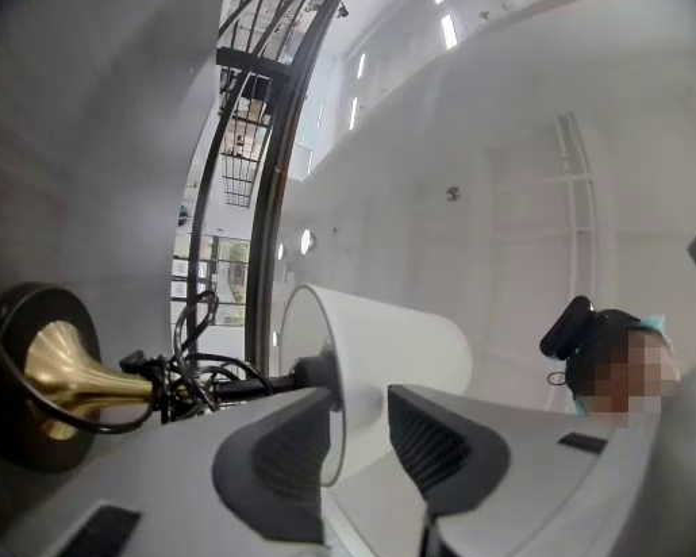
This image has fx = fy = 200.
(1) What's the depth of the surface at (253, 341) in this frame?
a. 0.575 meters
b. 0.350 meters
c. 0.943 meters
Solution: a.
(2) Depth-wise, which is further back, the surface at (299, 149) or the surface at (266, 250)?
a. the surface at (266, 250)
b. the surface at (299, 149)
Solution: b.
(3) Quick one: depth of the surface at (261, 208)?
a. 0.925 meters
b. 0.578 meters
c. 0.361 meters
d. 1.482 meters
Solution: b.
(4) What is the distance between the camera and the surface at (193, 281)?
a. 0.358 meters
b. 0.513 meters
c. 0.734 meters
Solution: b.
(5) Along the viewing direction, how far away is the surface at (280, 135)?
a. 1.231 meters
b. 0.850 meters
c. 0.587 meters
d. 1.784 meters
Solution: c.
